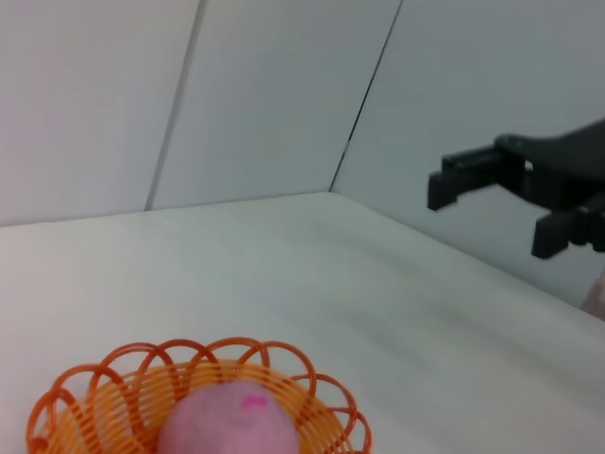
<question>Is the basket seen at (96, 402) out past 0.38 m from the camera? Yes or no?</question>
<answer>no</answer>
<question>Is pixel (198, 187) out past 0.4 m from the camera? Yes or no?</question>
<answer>yes</answer>
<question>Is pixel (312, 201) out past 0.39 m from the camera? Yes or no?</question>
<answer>yes</answer>
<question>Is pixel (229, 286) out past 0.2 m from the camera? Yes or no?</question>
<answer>yes</answer>
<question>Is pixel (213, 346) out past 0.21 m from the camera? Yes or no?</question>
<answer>yes</answer>
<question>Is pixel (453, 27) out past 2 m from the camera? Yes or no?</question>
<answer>no</answer>
